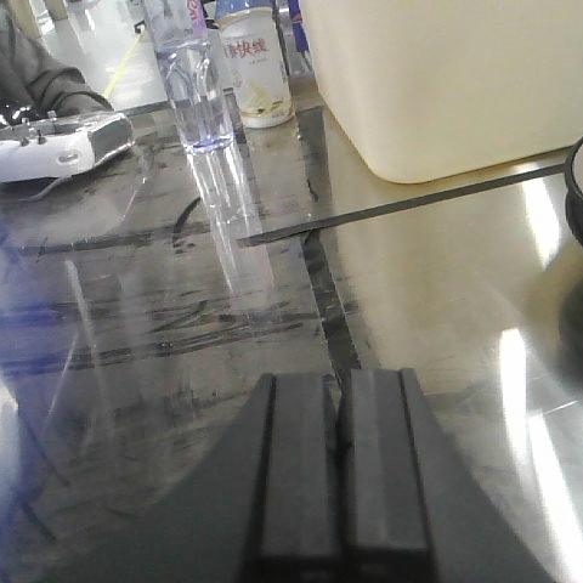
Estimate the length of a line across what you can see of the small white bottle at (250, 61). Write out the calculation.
True size ≈ 6.0 cm
Endpoints: (230, 67), (282, 54)
Size in the image = sqrt((282 - 230)^2 + (67 - 54)^2) = 54 px
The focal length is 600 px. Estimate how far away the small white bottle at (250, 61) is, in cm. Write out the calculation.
Distance = focal length * true size / size in the image = 600 * 6.0 / 54 = 66.7 cm
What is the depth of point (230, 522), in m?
0.07
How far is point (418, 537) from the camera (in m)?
0.07
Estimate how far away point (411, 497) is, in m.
0.08
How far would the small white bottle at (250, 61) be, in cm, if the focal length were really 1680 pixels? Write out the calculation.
Distance = focal length * true size / size in the image = 1680 * 6.0 / 54 = 186.7 cm
